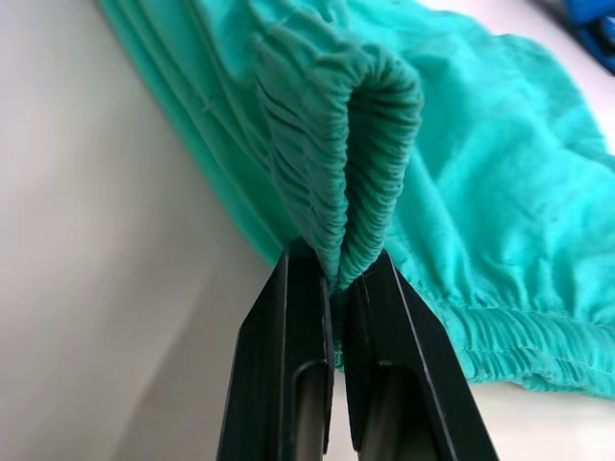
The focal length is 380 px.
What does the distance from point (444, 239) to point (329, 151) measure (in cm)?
8.2

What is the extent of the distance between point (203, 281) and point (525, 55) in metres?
0.276

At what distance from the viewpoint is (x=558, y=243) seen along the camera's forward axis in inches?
5.98

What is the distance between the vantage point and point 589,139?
229mm

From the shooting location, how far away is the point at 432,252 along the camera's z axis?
12.3 cm

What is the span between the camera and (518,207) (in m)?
0.151

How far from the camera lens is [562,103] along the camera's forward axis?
248mm

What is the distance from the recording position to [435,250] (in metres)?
0.123

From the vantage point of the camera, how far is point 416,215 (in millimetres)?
131

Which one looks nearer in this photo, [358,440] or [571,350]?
[358,440]

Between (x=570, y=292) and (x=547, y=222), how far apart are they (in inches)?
1.15

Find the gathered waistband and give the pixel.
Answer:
[351, 144]

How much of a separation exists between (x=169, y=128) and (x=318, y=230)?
0.275 ft

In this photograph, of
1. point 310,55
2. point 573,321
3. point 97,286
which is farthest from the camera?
point 573,321

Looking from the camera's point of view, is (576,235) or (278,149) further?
(576,235)

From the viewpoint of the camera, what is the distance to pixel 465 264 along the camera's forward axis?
128 mm

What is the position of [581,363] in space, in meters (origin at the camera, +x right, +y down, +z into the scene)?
(0.095, 0.047, 0.129)

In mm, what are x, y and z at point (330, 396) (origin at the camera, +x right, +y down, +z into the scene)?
(4, 28, 63)
